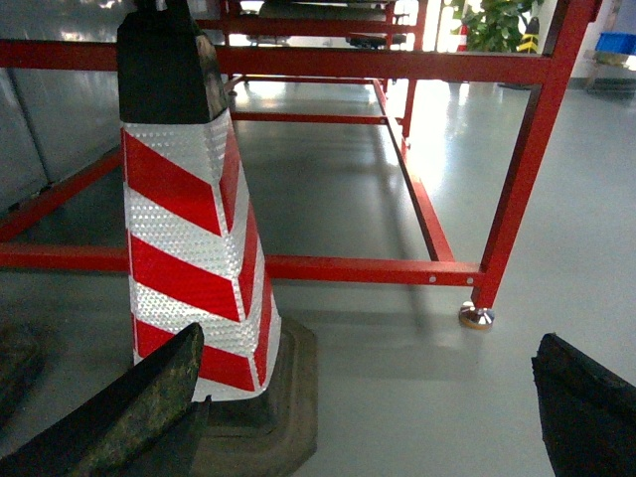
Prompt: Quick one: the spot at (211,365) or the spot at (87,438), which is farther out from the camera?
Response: spot at (211,365)

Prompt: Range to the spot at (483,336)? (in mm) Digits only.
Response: 885

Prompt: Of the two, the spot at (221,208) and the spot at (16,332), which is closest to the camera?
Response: spot at (221,208)

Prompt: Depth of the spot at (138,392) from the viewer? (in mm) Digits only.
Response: 72

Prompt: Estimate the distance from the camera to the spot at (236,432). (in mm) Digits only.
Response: 635

